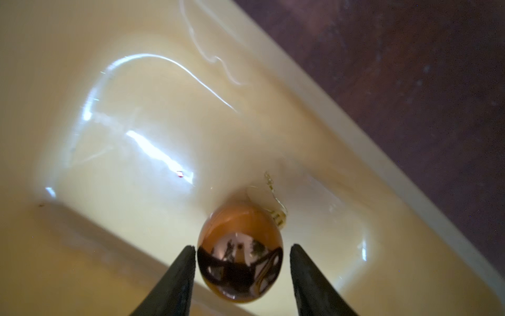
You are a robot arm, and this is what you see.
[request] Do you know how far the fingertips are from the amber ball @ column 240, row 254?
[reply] about 1.4 centimeters
